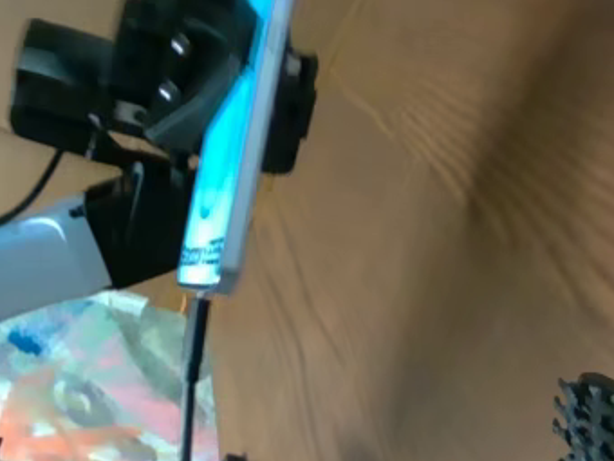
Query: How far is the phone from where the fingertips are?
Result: 113 mm
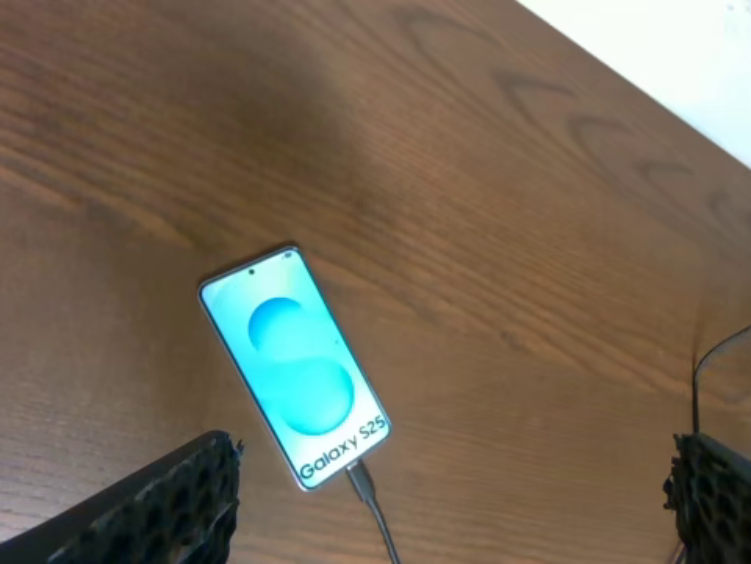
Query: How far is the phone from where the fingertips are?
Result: 252 mm
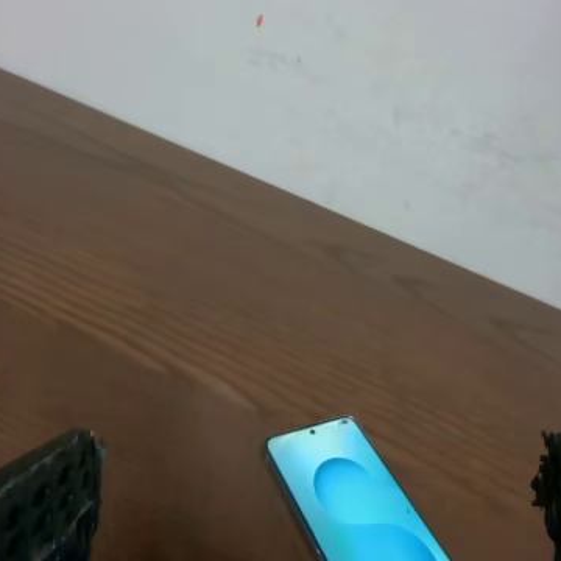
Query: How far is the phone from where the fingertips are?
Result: 202 mm
